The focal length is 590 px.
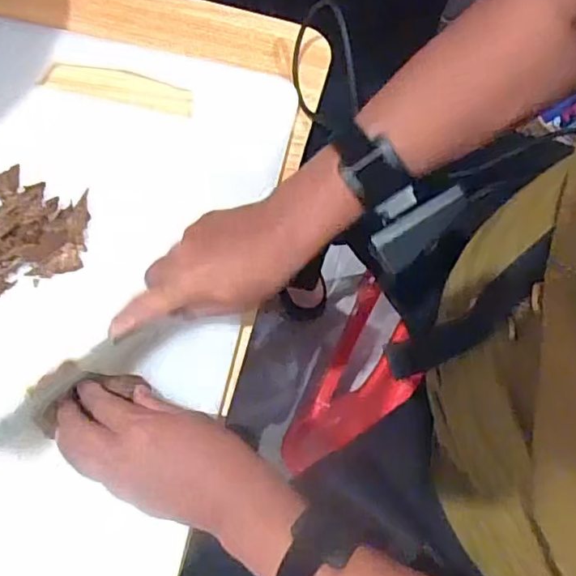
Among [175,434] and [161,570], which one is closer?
[175,434]

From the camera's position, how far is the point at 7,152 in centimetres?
51.0

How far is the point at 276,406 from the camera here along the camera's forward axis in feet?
3.496

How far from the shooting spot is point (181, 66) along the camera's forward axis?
543 mm

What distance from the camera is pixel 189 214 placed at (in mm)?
505

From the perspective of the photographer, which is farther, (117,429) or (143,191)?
(143,191)

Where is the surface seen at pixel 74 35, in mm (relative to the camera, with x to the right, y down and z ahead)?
(-199, -237, 548)

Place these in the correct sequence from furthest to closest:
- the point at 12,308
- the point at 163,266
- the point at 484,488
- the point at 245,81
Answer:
the point at 245,81 → the point at 12,308 → the point at 163,266 → the point at 484,488

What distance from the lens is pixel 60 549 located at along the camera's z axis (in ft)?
1.433

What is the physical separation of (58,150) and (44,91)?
0.197 feet

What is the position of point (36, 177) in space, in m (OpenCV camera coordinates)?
(-0.216, -0.096, 0.508)

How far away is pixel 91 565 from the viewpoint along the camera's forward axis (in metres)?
0.436

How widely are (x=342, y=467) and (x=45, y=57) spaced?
444 millimetres

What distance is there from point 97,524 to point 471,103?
1.276ft

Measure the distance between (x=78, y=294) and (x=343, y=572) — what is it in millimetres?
302

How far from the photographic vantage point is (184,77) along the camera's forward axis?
0.541 meters

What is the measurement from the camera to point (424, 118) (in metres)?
0.343

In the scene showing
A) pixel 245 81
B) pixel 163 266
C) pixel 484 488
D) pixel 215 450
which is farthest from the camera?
pixel 245 81

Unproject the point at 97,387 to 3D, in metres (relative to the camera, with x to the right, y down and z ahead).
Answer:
(-0.138, 0.072, 0.430)

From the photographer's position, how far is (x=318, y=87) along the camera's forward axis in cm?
55.3

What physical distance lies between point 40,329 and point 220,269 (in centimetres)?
18.2

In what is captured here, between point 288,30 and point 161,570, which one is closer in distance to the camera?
point 161,570

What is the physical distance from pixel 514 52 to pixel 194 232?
0.233 metres
